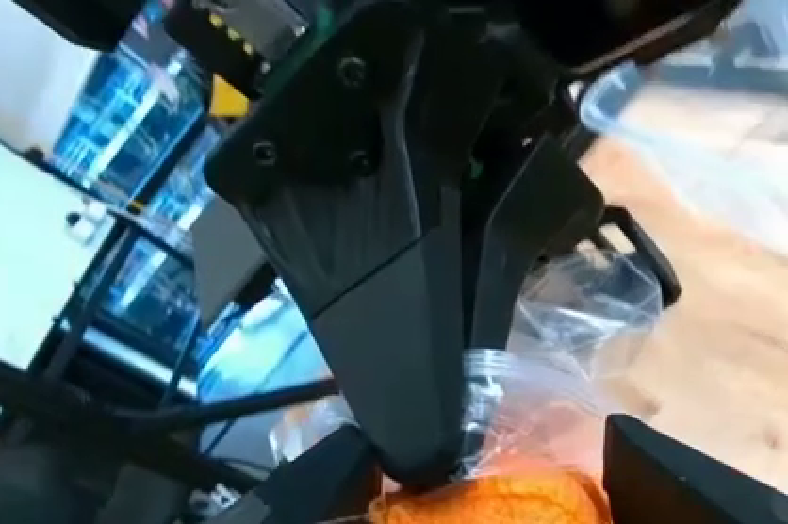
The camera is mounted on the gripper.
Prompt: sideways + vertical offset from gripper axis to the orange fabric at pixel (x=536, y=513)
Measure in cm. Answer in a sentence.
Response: Shift it 0.4 centimeters right and 0.4 centimeters down.

